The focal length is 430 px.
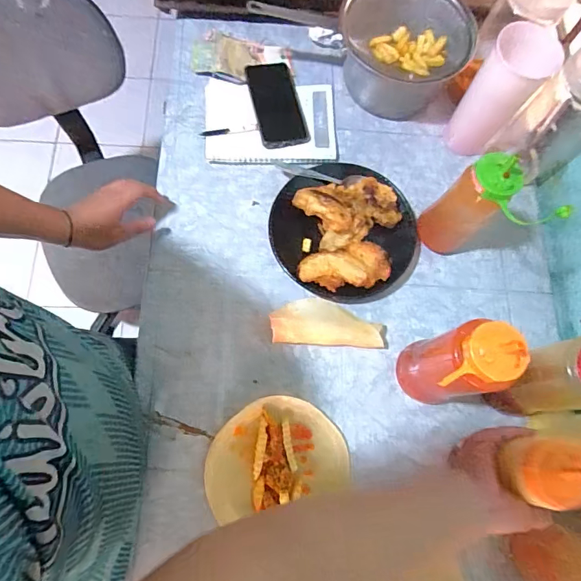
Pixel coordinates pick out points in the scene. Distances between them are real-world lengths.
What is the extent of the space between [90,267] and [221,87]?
605 millimetres

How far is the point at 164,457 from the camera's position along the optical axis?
55.6 centimetres

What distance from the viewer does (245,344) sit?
61.1cm

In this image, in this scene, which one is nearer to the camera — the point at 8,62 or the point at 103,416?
the point at 103,416

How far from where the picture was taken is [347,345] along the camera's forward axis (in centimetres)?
61.3

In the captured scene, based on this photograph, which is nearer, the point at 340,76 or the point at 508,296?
the point at 508,296

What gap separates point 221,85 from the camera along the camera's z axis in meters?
0.71

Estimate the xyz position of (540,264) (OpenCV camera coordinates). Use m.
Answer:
(0.400, -0.041, 0.682)

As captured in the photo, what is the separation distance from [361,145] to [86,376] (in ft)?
1.83

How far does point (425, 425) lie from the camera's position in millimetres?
591

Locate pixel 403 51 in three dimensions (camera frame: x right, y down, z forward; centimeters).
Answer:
(18.5, -38.9, 69.5)

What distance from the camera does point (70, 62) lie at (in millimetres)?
887

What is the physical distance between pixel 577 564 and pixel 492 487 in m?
0.14

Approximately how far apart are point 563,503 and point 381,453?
223 millimetres

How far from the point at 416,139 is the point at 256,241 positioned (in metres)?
0.32

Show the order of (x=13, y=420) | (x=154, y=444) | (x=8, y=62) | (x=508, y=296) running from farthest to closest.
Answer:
1. (x=8, y=62)
2. (x=508, y=296)
3. (x=154, y=444)
4. (x=13, y=420)

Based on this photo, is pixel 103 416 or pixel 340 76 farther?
pixel 340 76

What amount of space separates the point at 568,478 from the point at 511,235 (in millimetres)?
408

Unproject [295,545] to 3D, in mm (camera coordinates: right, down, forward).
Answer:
(4, 188, 314)

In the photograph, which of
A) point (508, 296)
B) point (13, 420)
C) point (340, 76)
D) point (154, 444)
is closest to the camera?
point (13, 420)

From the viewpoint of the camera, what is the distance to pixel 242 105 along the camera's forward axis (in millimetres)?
700

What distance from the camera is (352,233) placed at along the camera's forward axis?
618mm

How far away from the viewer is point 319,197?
62.9 centimetres
